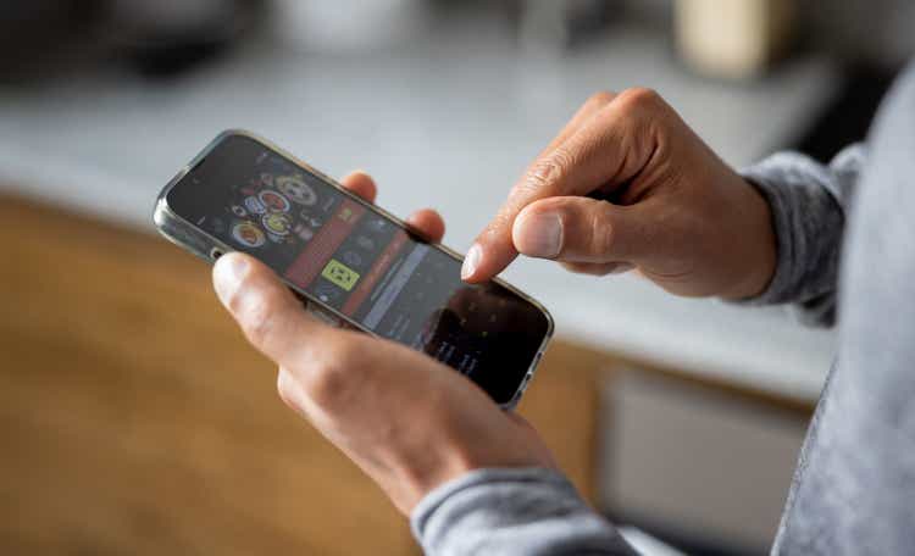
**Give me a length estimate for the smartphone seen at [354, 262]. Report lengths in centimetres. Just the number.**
13.9

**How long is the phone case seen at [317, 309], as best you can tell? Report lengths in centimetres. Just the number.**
13.9

